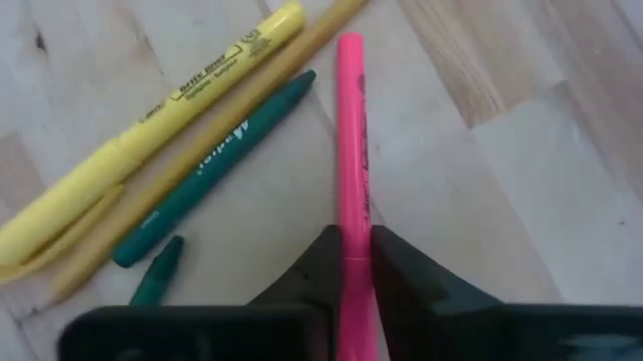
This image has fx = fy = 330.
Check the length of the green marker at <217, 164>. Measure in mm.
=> 83 millimeters
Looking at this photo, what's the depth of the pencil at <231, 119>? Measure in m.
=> 0.103 meters
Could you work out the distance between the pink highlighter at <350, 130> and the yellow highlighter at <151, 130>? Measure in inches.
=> 2.4 inches
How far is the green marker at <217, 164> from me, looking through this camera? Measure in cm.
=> 10.0 centimeters
